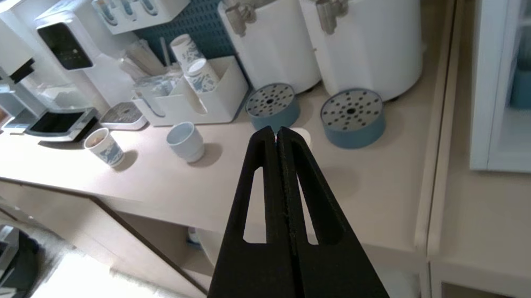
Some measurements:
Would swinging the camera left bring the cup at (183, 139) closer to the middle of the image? Yes
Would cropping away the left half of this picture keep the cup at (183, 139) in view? No
